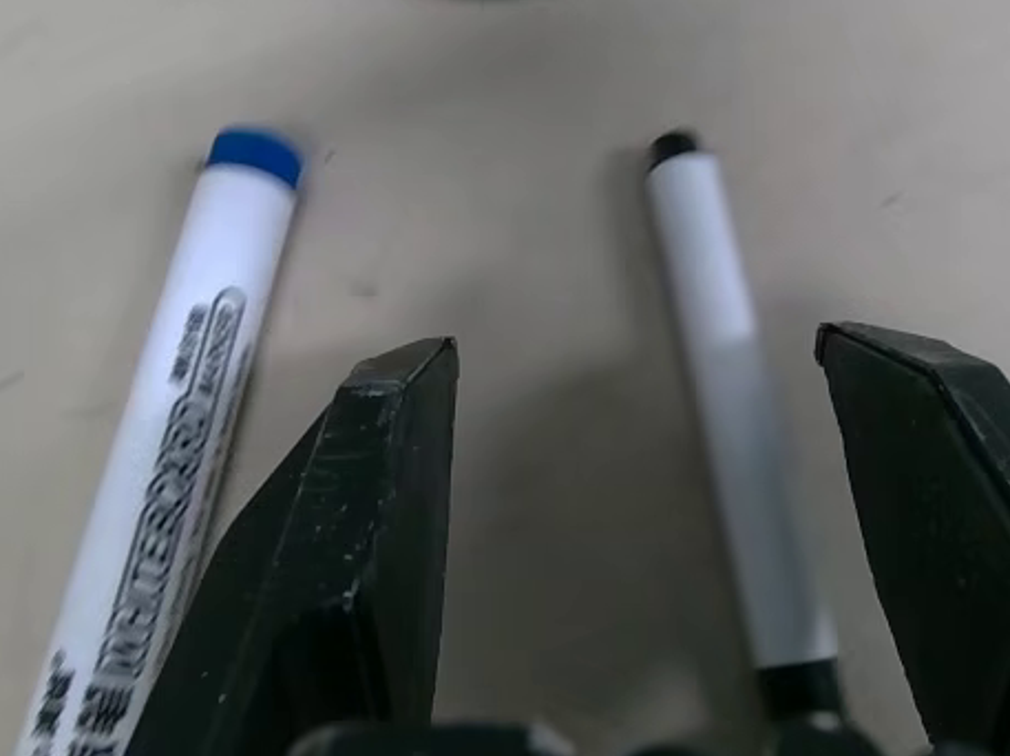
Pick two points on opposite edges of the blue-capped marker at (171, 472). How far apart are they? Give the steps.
Real size ≈ 1.5 cm
Edge pixels: (110, 453), (218, 487)
Size in the image = √((218 − 110)² + (487 − 453)²) = 113 px
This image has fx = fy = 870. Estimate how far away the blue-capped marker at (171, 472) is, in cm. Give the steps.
Depth = focal length × real size / size in the image = 870 × 1.5 / 113 = 11.5 cm
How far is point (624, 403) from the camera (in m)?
0.122
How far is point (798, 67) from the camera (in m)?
0.141
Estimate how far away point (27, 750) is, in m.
0.104
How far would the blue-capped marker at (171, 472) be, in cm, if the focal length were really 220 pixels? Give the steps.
Depth = focal length × real size / size in the image = 220 × 1.5 / 113 = 2.9 cm
